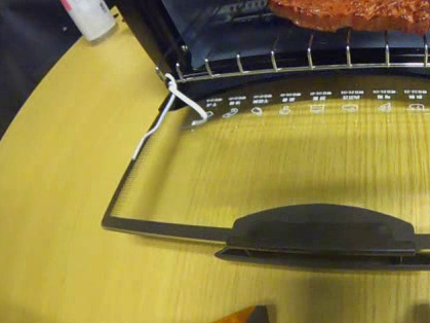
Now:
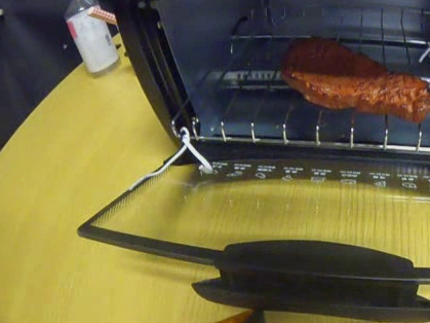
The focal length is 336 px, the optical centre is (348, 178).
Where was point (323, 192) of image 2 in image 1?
[325, 120]
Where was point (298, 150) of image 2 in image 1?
[292, 77]
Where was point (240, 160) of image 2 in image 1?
[234, 93]
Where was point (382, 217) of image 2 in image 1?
[391, 141]
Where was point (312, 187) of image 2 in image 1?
[312, 116]
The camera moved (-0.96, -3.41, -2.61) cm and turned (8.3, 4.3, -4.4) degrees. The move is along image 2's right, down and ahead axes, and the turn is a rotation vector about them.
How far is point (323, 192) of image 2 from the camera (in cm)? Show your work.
In image 1: (325, 120)
Lens distortion: too large to triangulate
Depth by eye ≈ 27.7 cm
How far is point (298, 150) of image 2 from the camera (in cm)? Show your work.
In image 1: (292, 77)
Lens distortion: too large to triangulate
Depth by eye ≈ 28.1 cm
